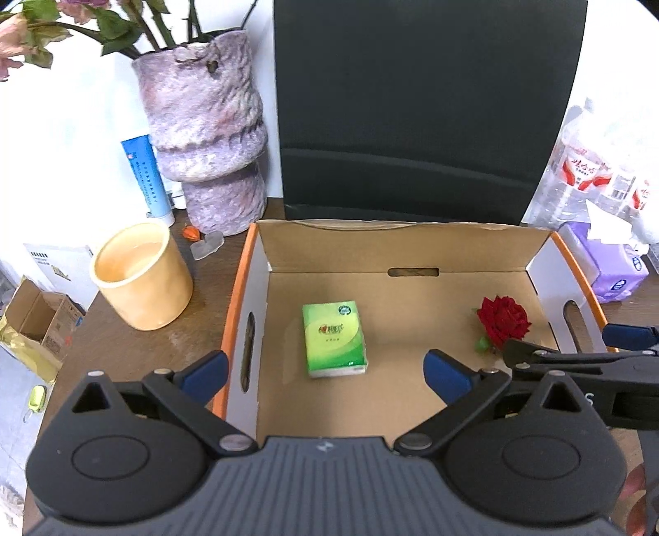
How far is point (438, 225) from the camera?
10.93 inches

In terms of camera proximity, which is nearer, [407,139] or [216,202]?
[407,139]

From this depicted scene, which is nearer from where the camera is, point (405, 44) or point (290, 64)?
point (405, 44)

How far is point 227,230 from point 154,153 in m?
0.139

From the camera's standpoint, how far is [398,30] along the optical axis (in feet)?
0.552

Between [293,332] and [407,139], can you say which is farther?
[293,332]

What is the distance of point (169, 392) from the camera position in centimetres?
7.8

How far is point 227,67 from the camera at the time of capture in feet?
0.729

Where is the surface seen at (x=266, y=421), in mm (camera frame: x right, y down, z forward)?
(-49, 118, 229)

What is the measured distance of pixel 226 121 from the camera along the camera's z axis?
0.843ft

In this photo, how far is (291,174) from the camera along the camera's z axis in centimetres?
27.9

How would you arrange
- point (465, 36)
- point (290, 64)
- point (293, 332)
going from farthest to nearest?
point (293, 332) → point (290, 64) → point (465, 36)

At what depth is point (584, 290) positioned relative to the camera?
22.7 centimetres

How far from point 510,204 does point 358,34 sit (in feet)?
0.693

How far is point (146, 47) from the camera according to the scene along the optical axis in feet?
0.810

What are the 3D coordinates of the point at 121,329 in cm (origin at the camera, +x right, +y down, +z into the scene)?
(-22.7, 5.8, 28.2)

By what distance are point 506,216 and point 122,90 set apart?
21.05 inches

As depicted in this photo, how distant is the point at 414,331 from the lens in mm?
281

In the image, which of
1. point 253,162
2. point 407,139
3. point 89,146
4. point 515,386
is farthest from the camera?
point 89,146

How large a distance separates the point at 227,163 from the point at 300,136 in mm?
86

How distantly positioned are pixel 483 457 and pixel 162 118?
12.84 inches

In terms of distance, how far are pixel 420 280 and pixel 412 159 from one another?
13.1cm

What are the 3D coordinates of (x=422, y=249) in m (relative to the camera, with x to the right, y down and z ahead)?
(0.097, -0.028, 0.301)
